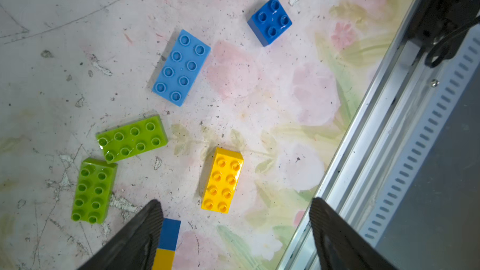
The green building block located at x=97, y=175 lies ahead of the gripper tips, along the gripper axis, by 7.4 cm.
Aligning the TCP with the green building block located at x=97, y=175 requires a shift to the left.
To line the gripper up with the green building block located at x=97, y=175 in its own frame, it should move 14.4 cm to the left and 5.3 cm down.
